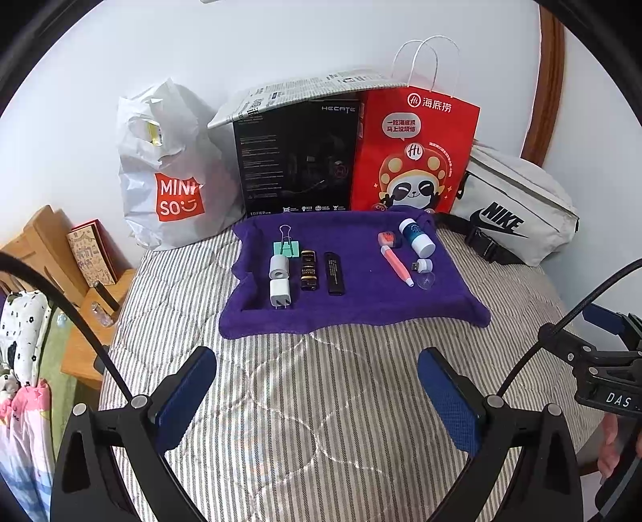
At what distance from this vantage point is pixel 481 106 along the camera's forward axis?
37.1 cm

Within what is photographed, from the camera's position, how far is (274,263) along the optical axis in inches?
14.25

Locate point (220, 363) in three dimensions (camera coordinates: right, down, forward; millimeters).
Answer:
(-125, 111, 289)

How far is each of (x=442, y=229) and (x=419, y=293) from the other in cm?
20.7

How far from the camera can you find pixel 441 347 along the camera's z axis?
30.5 centimetres

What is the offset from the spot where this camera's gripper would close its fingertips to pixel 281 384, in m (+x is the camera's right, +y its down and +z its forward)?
(-0.043, 0.093, 0.145)

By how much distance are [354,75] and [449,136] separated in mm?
204

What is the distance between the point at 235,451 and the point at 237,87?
585 millimetres

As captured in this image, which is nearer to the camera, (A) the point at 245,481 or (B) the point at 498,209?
(A) the point at 245,481

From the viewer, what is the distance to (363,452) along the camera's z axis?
0.220 metres

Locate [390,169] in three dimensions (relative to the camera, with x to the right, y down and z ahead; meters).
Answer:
(0.133, -0.199, 0.403)

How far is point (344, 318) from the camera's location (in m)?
0.311

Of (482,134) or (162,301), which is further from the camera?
(482,134)

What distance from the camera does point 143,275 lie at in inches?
15.12

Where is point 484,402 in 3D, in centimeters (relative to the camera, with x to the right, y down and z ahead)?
(6.0, 4.4, 6.4)

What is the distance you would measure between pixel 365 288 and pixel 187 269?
306mm

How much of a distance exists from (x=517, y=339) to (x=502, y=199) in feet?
0.926

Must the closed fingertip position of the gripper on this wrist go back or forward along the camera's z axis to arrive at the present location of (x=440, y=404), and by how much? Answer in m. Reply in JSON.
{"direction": "back", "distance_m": 0.047}

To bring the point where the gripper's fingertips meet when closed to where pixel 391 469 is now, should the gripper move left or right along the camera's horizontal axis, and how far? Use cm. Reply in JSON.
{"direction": "right", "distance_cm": 8.3}

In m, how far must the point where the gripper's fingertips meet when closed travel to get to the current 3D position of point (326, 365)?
0.179

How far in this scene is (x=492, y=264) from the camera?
1.364ft

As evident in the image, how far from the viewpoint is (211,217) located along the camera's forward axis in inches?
15.82

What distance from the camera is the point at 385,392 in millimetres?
267

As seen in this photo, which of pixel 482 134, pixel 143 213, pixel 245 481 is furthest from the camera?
pixel 482 134

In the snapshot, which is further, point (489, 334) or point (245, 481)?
point (489, 334)

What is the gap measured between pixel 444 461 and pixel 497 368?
0.162m

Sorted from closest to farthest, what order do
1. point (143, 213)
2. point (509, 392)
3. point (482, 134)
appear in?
point (509, 392) < point (143, 213) < point (482, 134)
